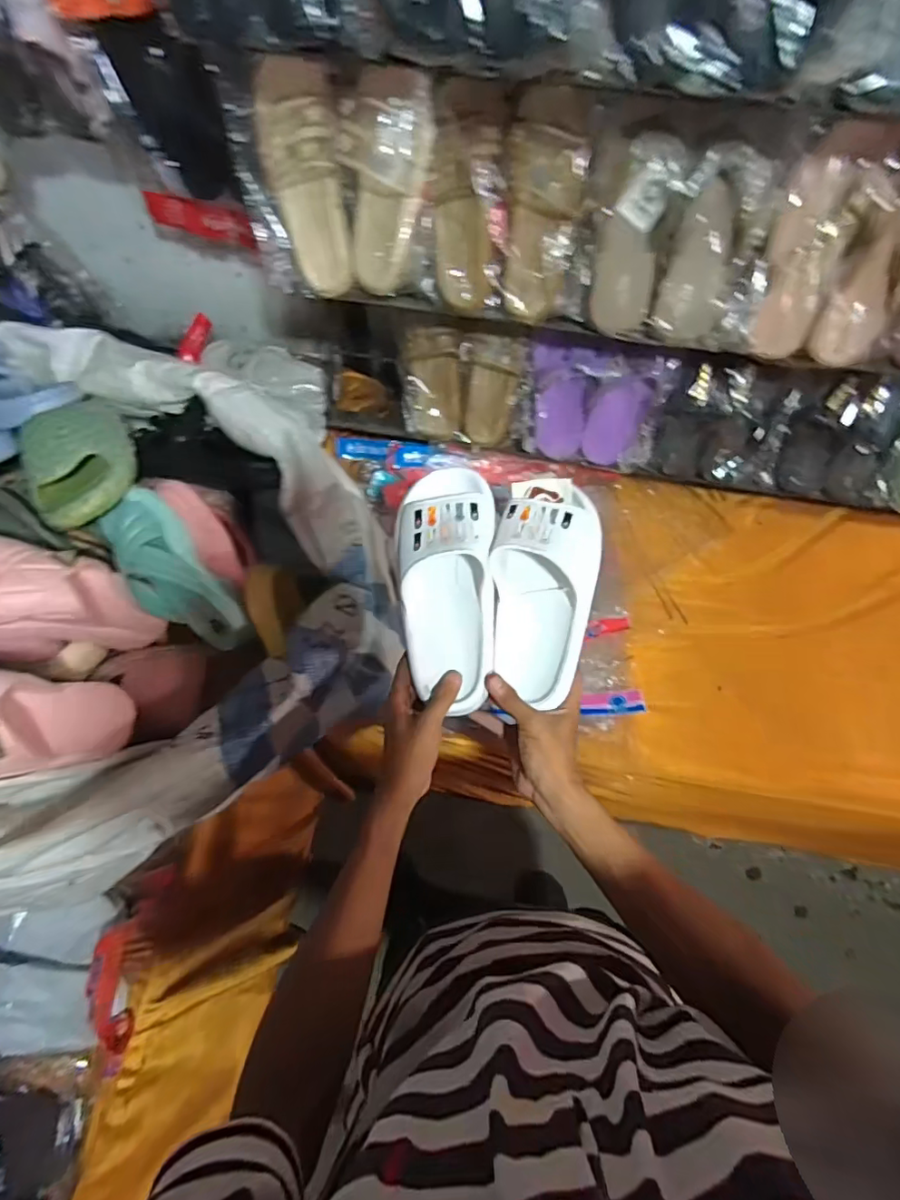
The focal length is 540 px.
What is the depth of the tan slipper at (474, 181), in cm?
62.2
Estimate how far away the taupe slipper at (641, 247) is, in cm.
61.6
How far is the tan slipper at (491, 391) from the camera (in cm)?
85.7
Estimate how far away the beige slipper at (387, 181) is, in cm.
61.8
